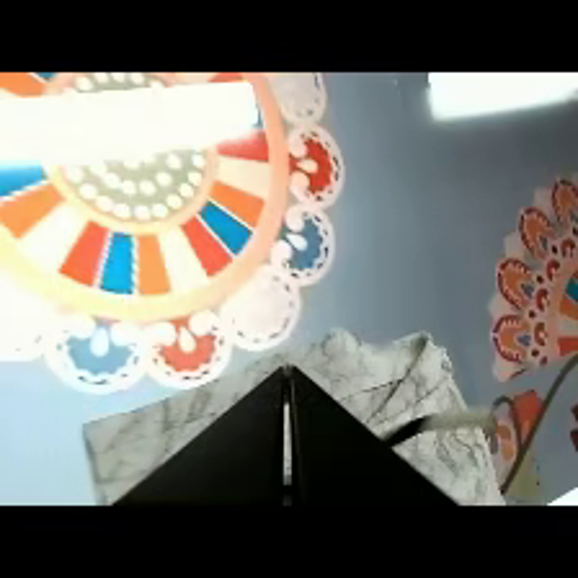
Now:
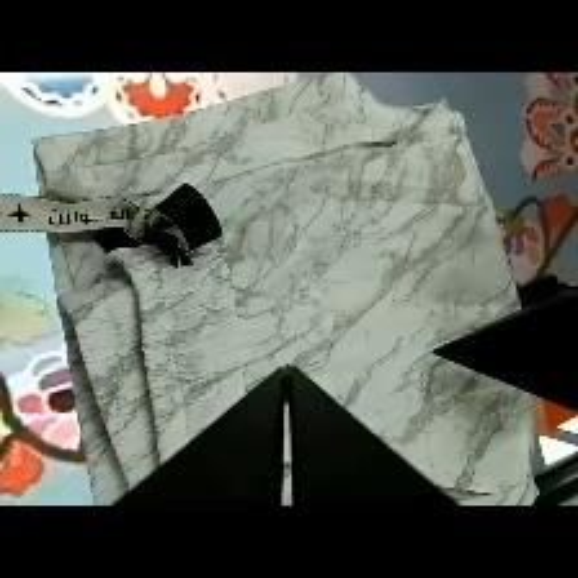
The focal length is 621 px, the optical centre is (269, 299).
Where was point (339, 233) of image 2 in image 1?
hidden
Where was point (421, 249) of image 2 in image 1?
hidden
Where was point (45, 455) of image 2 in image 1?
out of view
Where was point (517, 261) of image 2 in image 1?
[490, 460]
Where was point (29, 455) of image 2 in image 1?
out of view
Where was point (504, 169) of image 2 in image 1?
[474, 376]
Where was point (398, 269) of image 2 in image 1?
hidden
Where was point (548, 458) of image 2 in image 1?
out of view
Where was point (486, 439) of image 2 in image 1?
out of view
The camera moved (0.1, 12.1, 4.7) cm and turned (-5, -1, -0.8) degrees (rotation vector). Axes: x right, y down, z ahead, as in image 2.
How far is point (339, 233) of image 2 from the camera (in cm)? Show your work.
Same point in image 1: hidden, so can't triangulate
Depth: about 41.2 cm
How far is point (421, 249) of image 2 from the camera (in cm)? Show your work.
Same point in image 1: hidden, so can't triangulate
Depth: about 43.8 cm
